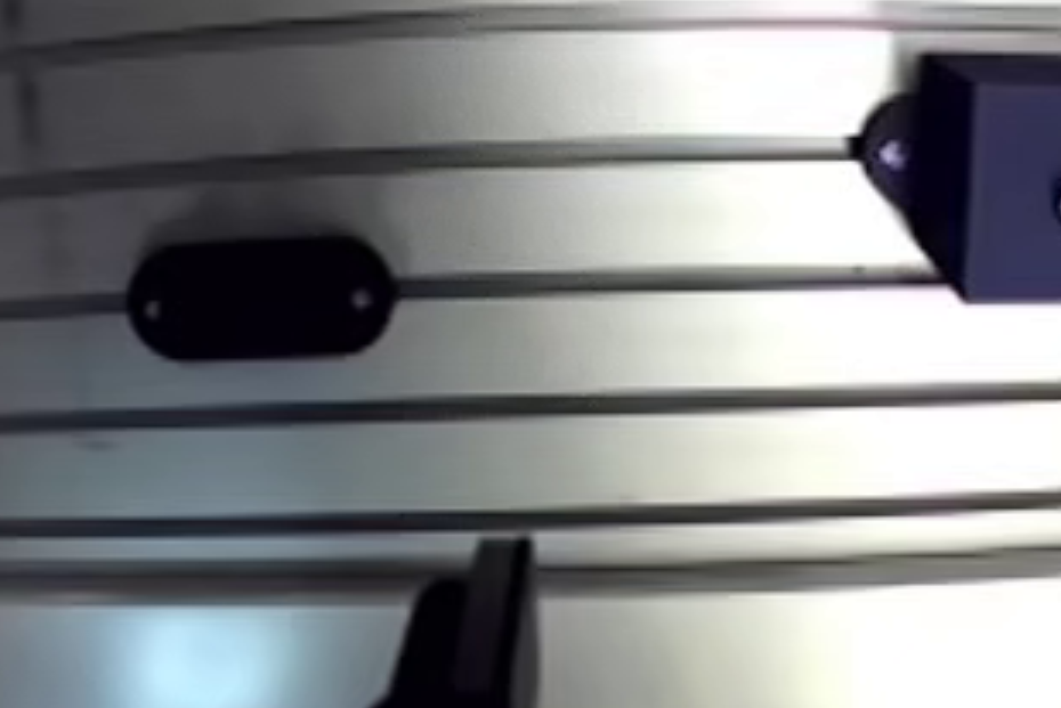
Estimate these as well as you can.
Identify whichever of the dark blue cube block and the black oval holder lies farther from the camera. Return JSON. Answer: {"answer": "black oval holder"}
Jaw opening for the black oval holder? [centimetres] Return JSON. Answer: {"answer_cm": 4.3}
Tell me how far it is between the black oval holder seen at (258, 295) and the dark blue cube block seen at (1052, 169). [centimetres] Return JSON. Answer: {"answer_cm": 28.4}
